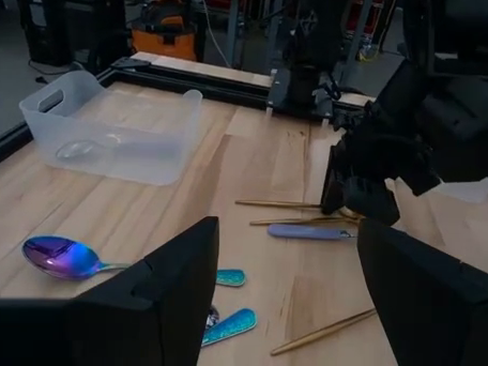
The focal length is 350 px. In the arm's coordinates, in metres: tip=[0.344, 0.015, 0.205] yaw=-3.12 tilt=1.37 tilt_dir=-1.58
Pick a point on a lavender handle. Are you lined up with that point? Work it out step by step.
Lavender handle: pixel (292, 231)
Spot straight below the gripper: below the image
Offset right in the image ~ 0.054 m
Offset up in the image ~ 0.230 m
Image right, in the arm's axes = (cos(yaw), sin(yaw)) = (cos(-3.12), sin(-3.12)) = (-1.000, -0.022)
Image up, in the arm's axes = (-sin(yaw), cos(yaw)) = (0.022, -1.000)
Move = offset right * image right + offset up * image up = 0.054 * (-1.000, -0.022) + 0.230 * (0.022, -1.000) = (-0.049, -0.231) m
New position = tip + move = (0.344, 0.015) + (-0.049, -0.231) = (0.295, -0.216) m
Length of the move = sqrt((-0.049)**2 + (-0.231)**2) = 0.236 m
Lined up (within 0.02 m)? 0.236 >= 0.02, so no
